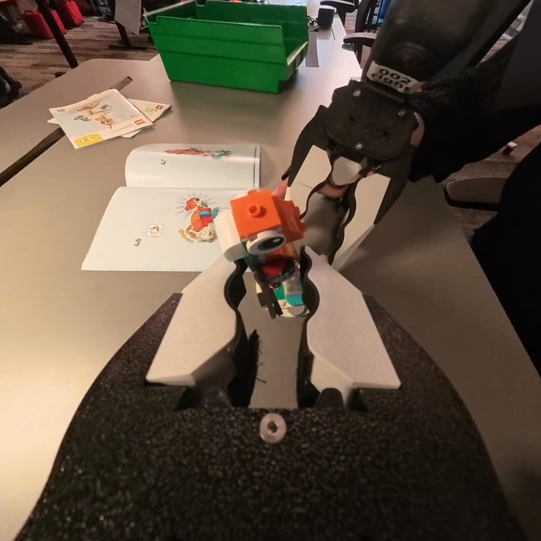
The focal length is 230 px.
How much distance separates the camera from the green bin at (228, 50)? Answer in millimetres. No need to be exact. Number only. 441
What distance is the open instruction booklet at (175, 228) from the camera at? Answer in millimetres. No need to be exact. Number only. 252
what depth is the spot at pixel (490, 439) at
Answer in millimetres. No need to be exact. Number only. 152
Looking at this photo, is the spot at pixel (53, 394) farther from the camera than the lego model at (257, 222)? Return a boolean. true
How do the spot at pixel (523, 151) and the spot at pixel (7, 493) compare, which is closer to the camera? spot at pixel (7, 493)
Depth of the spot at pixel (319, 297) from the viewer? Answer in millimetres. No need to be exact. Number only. 92
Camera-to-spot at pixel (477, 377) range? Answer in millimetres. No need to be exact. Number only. 173
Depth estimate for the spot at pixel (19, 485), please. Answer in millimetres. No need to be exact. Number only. 136
